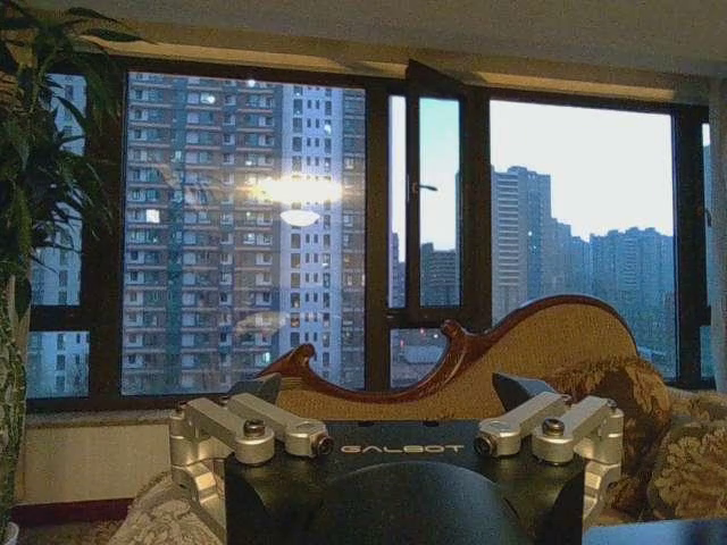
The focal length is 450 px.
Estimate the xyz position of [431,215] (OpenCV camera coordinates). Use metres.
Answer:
(0.319, -0.296, 2.150)

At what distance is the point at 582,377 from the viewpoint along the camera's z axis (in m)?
1.37

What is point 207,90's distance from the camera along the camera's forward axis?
6.530ft

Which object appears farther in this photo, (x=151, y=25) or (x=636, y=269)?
(x=636, y=269)

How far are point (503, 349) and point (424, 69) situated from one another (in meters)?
1.33

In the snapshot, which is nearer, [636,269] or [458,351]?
[458,351]

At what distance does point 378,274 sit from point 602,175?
1.30 metres

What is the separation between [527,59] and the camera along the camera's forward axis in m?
2.13

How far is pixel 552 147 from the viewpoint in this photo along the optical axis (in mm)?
2295

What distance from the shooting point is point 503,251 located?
87.48 inches

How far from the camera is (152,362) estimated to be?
6.314 feet

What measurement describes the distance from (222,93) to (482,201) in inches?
51.78

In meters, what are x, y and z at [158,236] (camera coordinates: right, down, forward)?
(-0.895, -0.175, 1.944)

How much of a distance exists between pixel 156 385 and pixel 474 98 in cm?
200.4

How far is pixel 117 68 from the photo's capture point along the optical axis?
1.88m

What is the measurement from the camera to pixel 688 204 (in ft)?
7.72

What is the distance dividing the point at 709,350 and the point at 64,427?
3051 mm

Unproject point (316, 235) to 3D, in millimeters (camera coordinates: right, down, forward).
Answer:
(-223, -192, 2083)

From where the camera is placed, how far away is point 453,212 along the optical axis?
217.9 cm

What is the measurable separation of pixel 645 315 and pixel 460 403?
146.0cm
